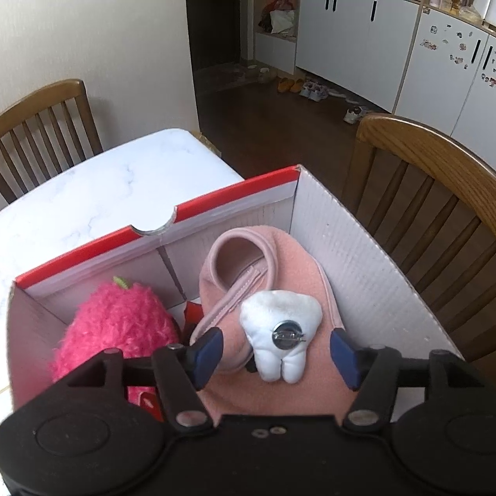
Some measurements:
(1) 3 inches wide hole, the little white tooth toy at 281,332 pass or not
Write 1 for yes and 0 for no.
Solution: 1
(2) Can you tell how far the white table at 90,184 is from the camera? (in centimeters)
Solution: I'd say 31.8 centimeters.
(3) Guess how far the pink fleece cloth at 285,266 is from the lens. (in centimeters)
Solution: Maybe 19.4 centimeters.
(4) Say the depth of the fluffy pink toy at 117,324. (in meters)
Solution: Somewhere near 0.131 meters.
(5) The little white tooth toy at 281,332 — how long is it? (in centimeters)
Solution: Around 5.3 centimeters long.
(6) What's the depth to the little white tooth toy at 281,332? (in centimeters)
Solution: It's 15.5 centimeters away.
